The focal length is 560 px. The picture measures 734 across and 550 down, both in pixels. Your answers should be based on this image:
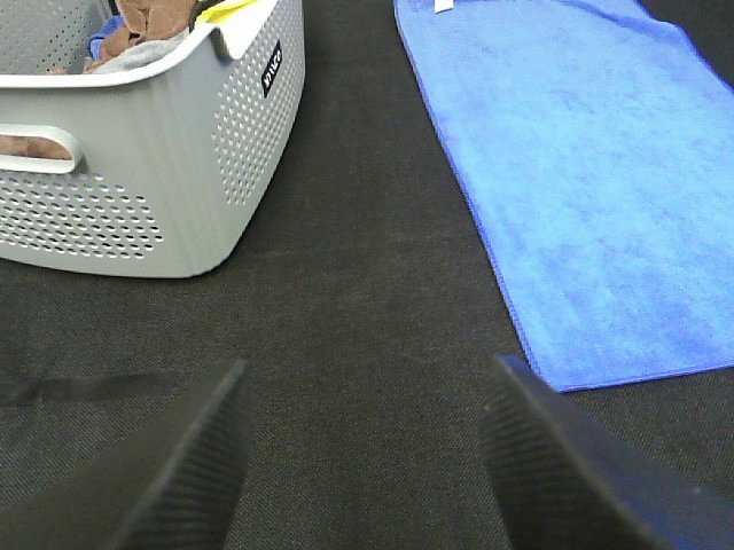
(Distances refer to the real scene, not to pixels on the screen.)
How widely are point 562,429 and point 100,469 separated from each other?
2.63 inches

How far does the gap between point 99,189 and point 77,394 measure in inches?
5.46

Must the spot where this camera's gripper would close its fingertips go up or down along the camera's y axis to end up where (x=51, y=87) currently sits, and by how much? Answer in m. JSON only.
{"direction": "up", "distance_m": 0.121}

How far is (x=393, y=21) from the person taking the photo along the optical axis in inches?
28.03

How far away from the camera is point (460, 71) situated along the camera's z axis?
63.9 cm

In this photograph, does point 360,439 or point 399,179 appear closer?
point 360,439

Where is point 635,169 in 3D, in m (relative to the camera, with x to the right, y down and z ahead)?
(0.255, -0.076, 0.537)

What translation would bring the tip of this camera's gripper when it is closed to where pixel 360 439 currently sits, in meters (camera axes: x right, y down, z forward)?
(-0.003, 0.090, 0.244)

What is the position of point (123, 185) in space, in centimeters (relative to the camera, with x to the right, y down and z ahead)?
(-15.6, -4.2, 36.8)

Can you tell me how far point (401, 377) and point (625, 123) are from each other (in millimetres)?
374

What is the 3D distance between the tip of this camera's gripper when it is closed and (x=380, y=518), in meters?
0.248

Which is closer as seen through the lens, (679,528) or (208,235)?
(679,528)

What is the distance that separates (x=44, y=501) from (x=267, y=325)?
354mm

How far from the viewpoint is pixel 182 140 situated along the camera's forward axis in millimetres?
356

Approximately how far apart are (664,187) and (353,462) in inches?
14.85

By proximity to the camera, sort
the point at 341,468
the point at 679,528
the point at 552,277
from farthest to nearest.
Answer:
1. the point at 552,277
2. the point at 341,468
3. the point at 679,528

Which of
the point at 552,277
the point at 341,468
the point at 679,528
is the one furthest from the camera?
the point at 552,277

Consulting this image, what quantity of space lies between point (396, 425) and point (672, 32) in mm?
604

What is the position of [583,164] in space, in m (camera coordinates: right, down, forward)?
(0.207, -0.081, 0.541)

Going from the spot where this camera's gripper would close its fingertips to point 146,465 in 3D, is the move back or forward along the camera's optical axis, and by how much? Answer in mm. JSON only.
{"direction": "back", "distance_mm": 44}

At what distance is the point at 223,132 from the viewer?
0.397 meters

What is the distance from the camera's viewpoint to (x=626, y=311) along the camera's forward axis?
1.424ft

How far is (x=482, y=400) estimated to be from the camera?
1.257 ft

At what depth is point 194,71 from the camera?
0.342 m

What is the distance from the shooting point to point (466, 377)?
39.5 centimetres

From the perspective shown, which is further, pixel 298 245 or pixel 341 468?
pixel 298 245

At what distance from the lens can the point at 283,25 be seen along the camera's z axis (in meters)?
0.484
